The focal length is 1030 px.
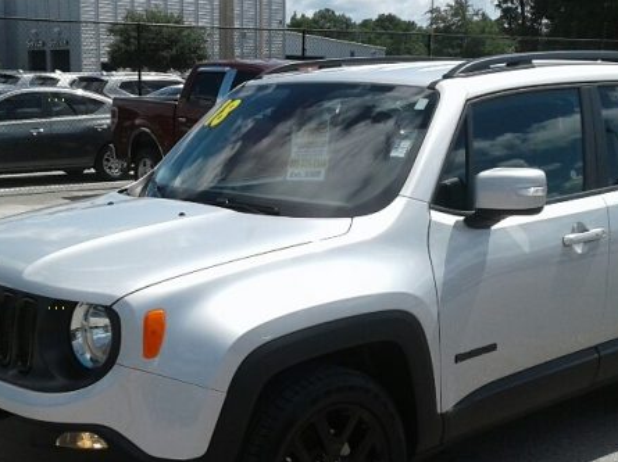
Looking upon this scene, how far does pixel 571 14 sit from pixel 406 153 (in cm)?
7692

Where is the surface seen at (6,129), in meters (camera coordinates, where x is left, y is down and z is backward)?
(4.82, -1.61, -16.52)

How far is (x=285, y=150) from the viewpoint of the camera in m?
4.34

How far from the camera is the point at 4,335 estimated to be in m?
3.46

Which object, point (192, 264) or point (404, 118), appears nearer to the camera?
point (192, 264)

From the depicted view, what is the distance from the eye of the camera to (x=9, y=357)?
11.2 ft

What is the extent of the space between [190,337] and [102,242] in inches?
24.9

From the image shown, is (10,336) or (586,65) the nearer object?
(10,336)

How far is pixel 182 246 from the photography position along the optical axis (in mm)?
3529

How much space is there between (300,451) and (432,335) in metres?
0.70

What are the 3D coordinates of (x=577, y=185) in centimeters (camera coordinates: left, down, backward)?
(-118, -20, -453)

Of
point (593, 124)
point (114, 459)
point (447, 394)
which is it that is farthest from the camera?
point (593, 124)

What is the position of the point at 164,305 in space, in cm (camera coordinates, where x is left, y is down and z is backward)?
(45, 23, -320)

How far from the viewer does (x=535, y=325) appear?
4.23 m

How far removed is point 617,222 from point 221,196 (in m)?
1.78

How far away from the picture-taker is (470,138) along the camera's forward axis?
417 centimetres

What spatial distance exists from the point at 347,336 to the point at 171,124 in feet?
38.2

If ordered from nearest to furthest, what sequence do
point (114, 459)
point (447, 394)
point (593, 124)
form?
1. point (114, 459)
2. point (447, 394)
3. point (593, 124)

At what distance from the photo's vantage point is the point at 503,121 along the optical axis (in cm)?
433

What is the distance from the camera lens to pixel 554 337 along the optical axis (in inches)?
171

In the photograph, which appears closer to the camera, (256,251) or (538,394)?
(256,251)

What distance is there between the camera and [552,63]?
4818 mm

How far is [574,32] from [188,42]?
134 ft
